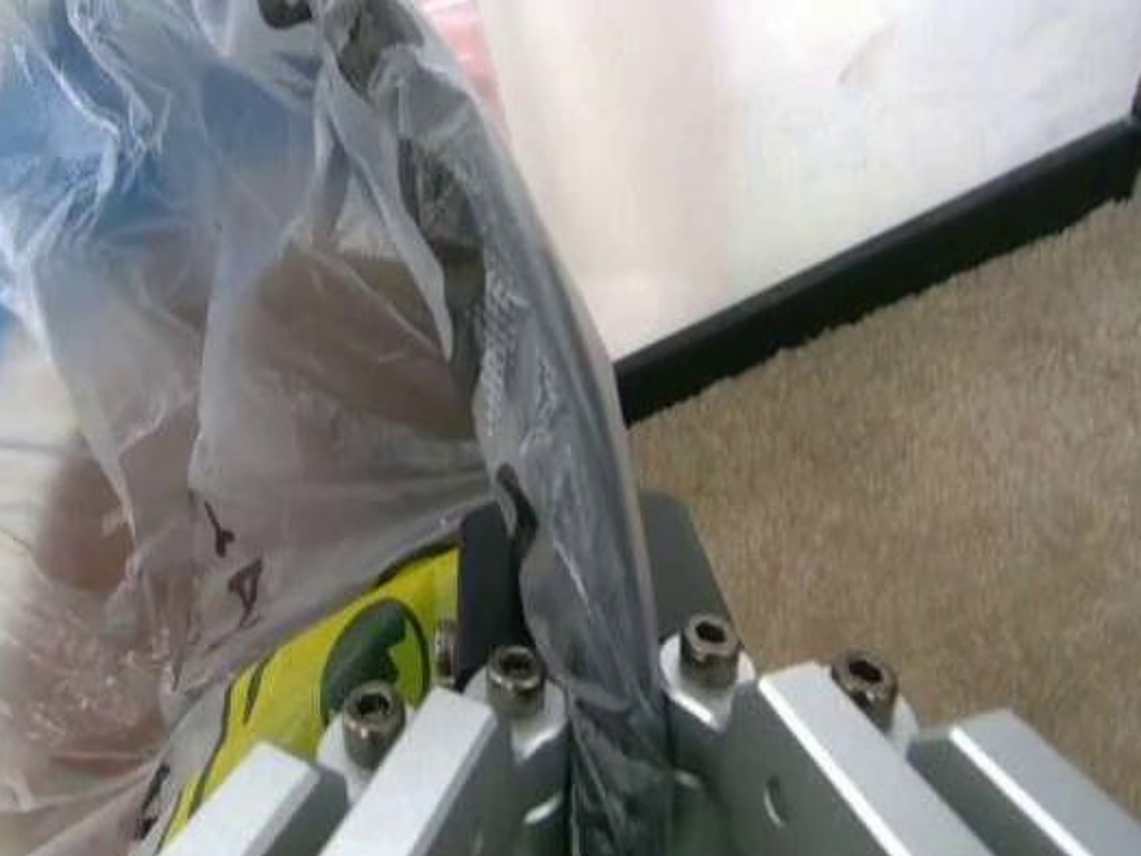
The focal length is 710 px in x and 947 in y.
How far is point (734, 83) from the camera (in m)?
0.39
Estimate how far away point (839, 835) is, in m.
0.07
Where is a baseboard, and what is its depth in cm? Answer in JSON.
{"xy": [1041, 197], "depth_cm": 45.3}
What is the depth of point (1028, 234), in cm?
46.8
